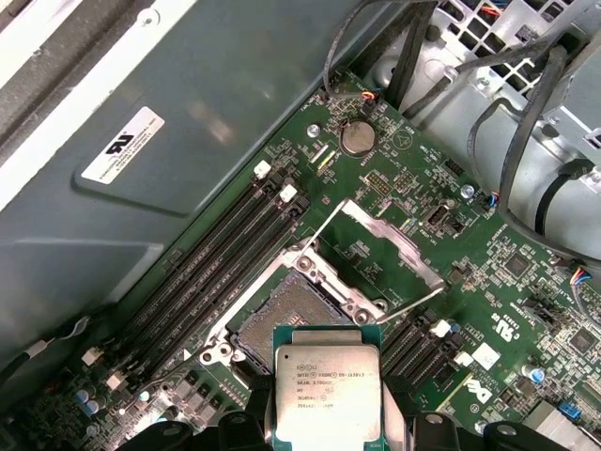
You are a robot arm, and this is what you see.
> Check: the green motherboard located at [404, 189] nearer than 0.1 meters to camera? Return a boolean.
False
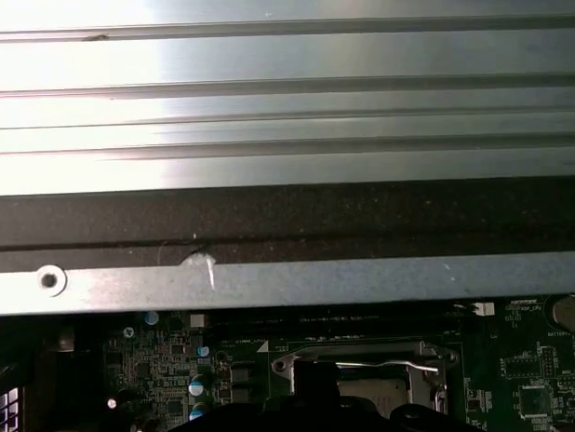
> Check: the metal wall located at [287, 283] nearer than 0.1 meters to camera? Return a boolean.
True
